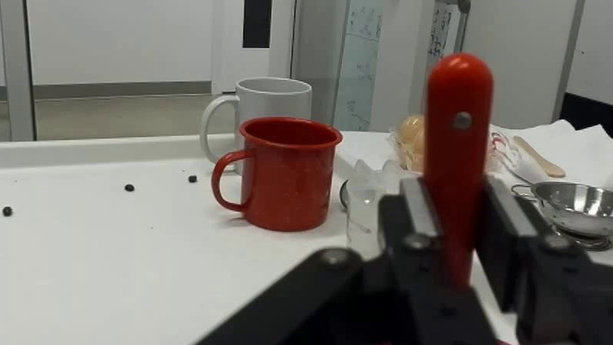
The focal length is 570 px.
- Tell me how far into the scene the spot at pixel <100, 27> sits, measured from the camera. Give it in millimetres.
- It's about 3092 mm away.
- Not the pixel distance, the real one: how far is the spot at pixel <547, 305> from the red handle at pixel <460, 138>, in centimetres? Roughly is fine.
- Approximately 5 cm.
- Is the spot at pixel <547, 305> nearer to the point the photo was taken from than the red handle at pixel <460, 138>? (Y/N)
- Y
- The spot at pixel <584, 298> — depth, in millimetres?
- Approximately 99 mm.
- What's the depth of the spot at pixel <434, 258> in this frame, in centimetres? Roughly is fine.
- The camera is 12 cm from the spot at pixel <434, 258>.
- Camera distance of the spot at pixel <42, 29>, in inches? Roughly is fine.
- 118 in from the camera.
